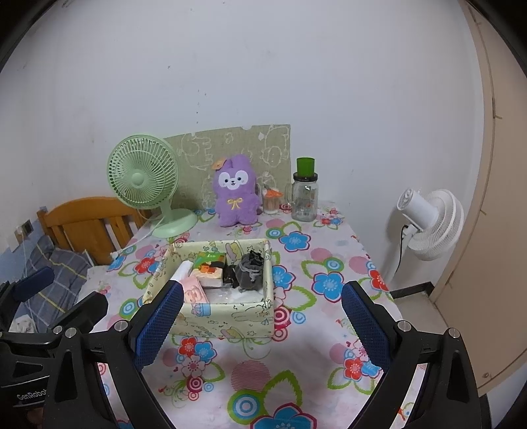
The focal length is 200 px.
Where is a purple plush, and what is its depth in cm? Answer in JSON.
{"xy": [235, 181], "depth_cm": 59.4}
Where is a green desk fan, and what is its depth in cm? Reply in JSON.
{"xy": [143, 170], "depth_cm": 43.3}
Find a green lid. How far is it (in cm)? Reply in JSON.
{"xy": [304, 164], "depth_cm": 53.5}
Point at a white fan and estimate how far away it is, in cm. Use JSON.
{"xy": [434, 216], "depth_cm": 52.9}
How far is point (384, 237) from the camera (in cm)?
81.1
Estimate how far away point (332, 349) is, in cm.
26.5
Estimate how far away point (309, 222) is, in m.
0.601
